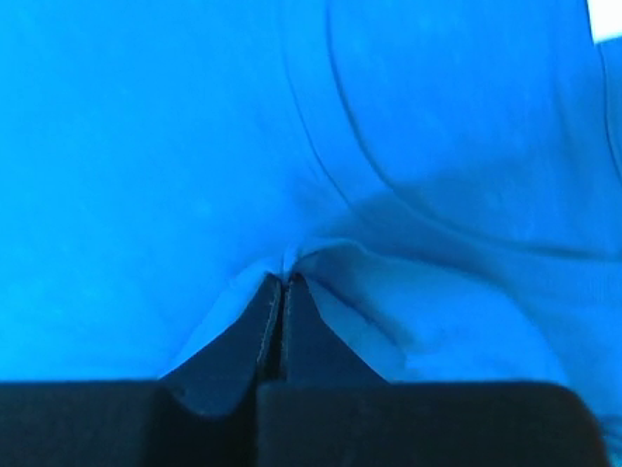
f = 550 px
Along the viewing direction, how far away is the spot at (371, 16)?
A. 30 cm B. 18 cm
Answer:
B.
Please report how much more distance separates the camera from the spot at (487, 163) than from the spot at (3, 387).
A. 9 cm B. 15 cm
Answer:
B.
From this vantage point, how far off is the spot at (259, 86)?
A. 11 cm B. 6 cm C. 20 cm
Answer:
C.
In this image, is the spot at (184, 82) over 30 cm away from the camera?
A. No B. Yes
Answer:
A.
